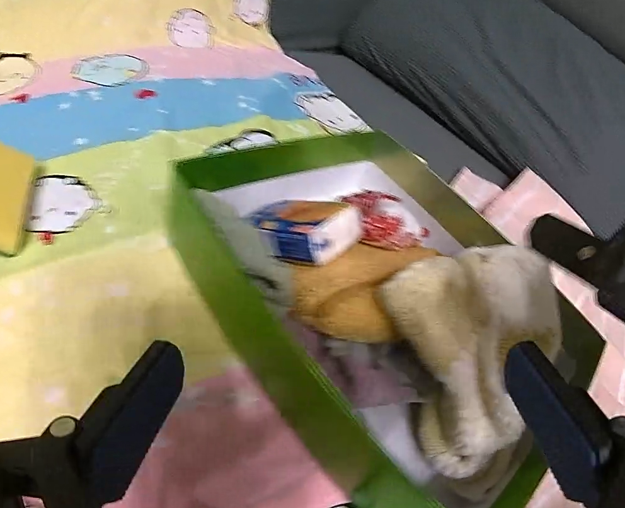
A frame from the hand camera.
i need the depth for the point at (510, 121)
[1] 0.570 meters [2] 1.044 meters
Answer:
1
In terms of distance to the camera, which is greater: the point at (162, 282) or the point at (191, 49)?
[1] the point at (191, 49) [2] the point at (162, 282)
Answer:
1
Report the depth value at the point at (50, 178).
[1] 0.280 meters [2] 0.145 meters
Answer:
1
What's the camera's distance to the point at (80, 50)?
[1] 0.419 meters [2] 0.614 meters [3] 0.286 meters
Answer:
1
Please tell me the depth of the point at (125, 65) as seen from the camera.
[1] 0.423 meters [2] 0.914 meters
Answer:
1
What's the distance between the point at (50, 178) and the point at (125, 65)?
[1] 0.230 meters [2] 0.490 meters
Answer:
1
